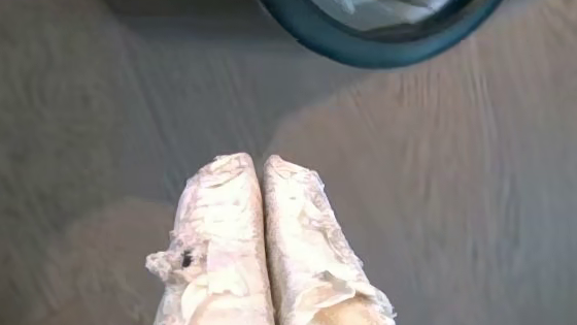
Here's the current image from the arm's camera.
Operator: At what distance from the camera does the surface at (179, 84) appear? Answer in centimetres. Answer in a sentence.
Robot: The distance from the camera to the surface at (179, 84) is 71.7 centimetres.
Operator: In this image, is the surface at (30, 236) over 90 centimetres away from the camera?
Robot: no
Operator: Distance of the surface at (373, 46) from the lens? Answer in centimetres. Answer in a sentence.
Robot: Seen from the camera, the surface at (373, 46) lies at a depth of 42.5 centimetres.
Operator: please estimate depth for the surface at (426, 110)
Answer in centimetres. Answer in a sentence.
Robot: The surface at (426, 110) appears at a camera distance of 87.4 centimetres.
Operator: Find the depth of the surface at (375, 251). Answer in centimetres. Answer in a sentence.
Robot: The surface at (375, 251) is at a depth of 87.7 centimetres.
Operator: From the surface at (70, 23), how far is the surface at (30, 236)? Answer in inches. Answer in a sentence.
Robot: The 3D distance between the surface at (70, 23) and the surface at (30, 236) comes to 8.8 inches.
